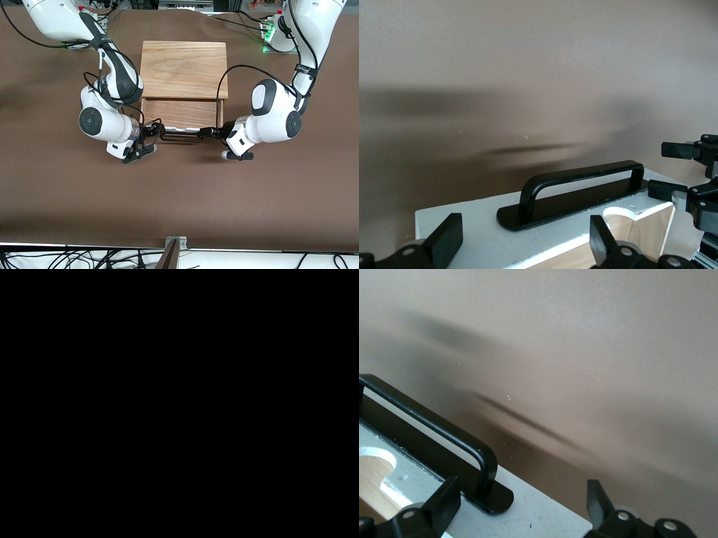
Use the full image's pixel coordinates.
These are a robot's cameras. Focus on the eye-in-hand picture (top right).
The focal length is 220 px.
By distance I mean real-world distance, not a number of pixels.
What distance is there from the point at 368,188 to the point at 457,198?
10.3cm

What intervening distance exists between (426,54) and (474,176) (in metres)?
0.168

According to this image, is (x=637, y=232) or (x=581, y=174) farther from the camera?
(x=637, y=232)

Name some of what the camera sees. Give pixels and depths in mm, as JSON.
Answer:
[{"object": "handle", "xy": [582, 173], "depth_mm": 237}, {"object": "panel", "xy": [471, 235], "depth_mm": 174}]

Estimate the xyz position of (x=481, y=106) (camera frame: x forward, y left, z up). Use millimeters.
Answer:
(285, 77, 40)

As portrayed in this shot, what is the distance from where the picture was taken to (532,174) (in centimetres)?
37.4

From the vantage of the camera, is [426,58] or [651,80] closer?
[426,58]

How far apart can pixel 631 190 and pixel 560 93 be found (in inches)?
7.04

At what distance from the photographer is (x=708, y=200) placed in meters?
0.266

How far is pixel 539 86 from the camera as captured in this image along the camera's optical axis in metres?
0.328

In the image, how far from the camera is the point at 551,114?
1.169 ft

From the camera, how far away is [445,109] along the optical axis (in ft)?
0.858

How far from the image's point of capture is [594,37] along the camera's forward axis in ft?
1.176

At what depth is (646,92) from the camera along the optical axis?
48.8 cm

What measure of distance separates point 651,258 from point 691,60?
50.1 centimetres

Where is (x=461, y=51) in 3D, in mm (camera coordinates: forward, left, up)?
(252, 92, 100)

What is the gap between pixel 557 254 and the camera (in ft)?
0.587

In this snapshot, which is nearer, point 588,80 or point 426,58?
point 426,58
